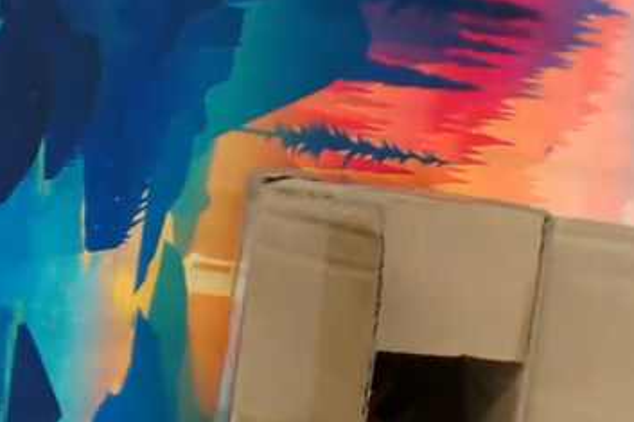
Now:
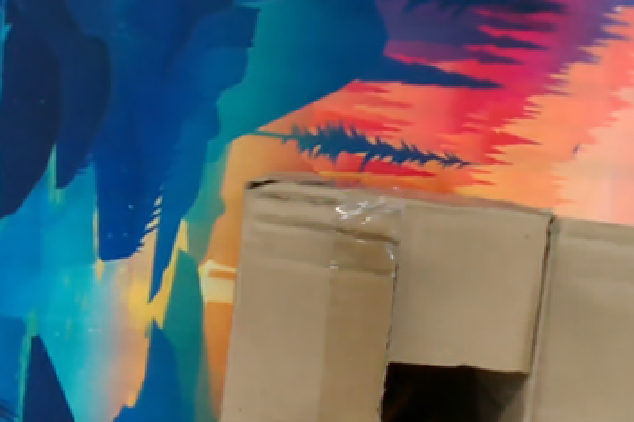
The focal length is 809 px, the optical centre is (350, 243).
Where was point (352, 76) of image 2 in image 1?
[336, 76]
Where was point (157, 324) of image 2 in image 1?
[142, 314]
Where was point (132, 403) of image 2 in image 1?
[116, 390]
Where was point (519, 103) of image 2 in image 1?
[496, 105]
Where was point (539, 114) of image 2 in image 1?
[514, 116]
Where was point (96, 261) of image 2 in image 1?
[82, 251]
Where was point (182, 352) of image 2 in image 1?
[166, 342]
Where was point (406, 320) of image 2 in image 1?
[387, 307]
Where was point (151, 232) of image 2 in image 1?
[138, 224]
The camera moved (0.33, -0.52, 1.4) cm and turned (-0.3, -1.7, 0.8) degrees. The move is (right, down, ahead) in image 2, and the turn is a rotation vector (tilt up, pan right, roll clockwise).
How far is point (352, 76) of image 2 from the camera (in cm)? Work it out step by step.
In image 1: (336, 76)
Lens distortion: small
Without the rotation = (336, 76) rotated by (0.3, 1.7, -0.8) degrees = (358, 72)
Disparity in x = 358 - 352 = 6 px, too small to triangulate
Estimated depth ≈ 41.0 cm
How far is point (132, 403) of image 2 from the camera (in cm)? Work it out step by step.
In image 1: (116, 390)
Lens distortion: small
Without the rotation = (116, 390) rotated by (0.3, 1.7, -0.8) degrees = (144, 388)
Disparity in y = 388 - 403 = -15 px
Pixels from centre = 388 - 243 = 145 px
Depth = (focal length × move down - pixels from centre × move ahead) / disparity = (809 × (-0.52) - 145 × 1.4) / (-15) = (-420.68 - 203) / (-15) = -623.68 / (-15) = 41.6 cm
